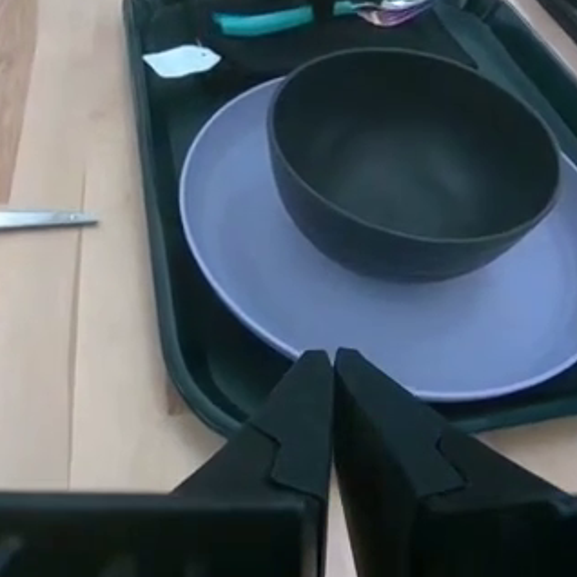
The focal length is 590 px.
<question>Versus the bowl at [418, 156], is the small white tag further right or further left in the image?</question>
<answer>Left.</answer>
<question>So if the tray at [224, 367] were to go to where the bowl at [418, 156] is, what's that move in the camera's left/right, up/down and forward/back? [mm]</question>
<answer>Right by 111 millimeters, then up by 115 millimeters, then forward by 64 millimeters.</answer>
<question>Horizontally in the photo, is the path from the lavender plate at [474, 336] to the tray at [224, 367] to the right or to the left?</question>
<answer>Left.</answer>
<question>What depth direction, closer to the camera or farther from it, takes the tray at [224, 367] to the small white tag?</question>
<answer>Farther.</answer>
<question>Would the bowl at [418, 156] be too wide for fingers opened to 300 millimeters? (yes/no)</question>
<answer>No.</answer>
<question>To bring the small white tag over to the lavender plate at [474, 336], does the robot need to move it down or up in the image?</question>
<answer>Down.</answer>
